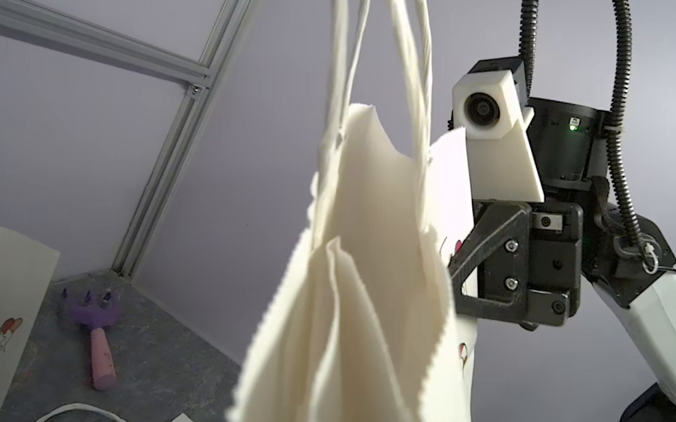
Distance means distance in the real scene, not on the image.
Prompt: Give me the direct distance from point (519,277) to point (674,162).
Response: 23.1 inches

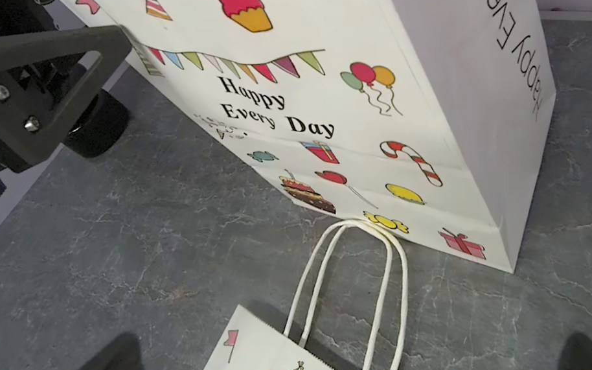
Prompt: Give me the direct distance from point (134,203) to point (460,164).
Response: 18.4 inches

